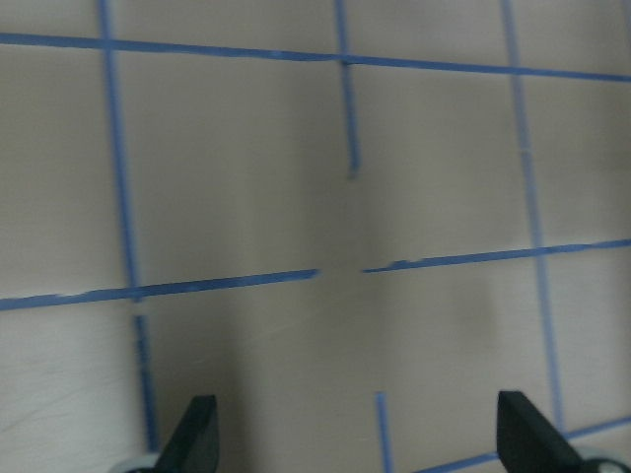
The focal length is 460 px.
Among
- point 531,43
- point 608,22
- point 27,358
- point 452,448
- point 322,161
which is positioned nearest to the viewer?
point 27,358

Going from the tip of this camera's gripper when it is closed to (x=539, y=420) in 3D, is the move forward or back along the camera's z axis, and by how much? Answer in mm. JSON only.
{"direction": "back", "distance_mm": 37}

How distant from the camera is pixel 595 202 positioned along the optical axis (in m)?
0.638

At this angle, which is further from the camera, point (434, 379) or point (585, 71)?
point (585, 71)

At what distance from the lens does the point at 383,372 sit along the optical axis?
0.518 m

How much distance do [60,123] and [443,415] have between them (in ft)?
1.683

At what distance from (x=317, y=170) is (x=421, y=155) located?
0.441 ft

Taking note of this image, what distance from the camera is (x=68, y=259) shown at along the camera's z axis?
16.57 inches

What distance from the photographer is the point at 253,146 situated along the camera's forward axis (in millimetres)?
482

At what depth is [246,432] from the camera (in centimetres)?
46.6

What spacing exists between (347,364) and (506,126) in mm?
366

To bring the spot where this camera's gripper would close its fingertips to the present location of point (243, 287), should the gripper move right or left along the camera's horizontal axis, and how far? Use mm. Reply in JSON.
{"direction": "left", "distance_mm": 90}

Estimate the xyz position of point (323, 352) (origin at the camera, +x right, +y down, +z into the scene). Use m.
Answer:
(0.006, 0.124, 0.497)

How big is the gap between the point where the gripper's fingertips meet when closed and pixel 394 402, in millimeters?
391

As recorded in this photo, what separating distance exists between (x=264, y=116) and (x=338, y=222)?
13.9 cm

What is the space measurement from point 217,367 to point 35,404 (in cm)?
16.1

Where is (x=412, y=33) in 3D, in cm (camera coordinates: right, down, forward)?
(11.4, -24.7, 55.2)

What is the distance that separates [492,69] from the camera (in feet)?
1.936

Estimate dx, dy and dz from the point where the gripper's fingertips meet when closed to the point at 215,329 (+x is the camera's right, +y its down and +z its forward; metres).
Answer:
(-0.116, 0.035, 0.300)

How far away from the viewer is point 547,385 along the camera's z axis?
0.593 m

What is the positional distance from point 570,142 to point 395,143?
27.2 centimetres

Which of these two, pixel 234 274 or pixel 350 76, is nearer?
pixel 234 274

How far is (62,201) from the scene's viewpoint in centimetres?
42.1

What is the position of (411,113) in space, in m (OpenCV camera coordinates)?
(0.112, -0.149, 0.548)

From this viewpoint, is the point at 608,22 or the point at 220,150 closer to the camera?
the point at 220,150

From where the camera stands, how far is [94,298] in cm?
42.7

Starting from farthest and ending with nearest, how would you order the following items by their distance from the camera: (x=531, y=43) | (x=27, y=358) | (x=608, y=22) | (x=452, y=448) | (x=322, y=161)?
(x=608, y=22), (x=531, y=43), (x=452, y=448), (x=322, y=161), (x=27, y=358)
